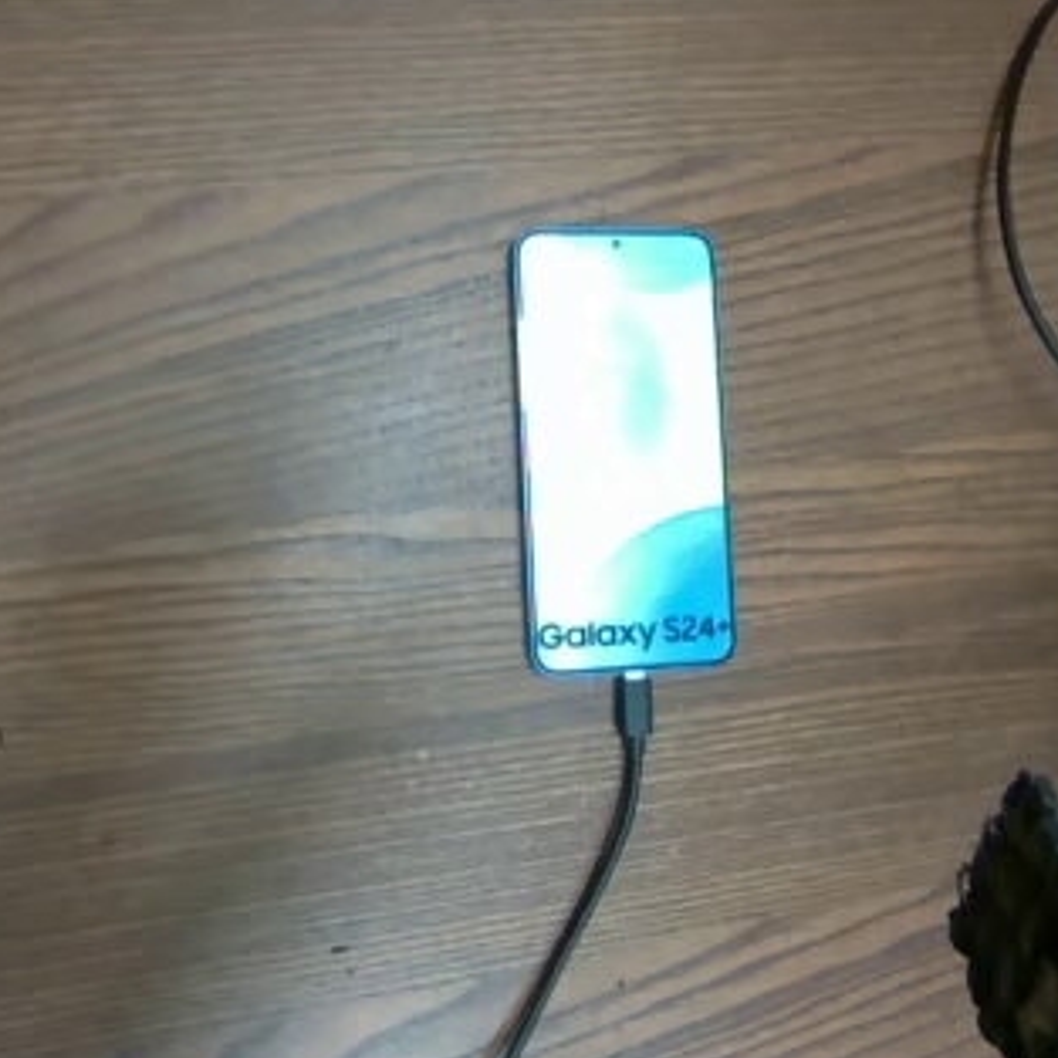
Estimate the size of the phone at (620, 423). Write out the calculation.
Real span ≈ 15.8 cm
Edge pixels: (610, 230), (633, 666)
Apparent span = √((633 − 610)² + (666 − 230)²) = 437 px
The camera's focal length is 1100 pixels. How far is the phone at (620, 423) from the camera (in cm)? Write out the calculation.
Depth = focal length × real span / apparent span = 1100 × 15.8 / 437 = 39.8 cm
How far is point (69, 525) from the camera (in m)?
0.37
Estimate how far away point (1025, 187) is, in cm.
44.2
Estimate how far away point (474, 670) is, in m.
0.39
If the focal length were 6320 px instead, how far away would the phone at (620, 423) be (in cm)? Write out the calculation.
Depth = focal length × real span / apparent span = 6320 × 15.8 / 437 = 228.5 cm
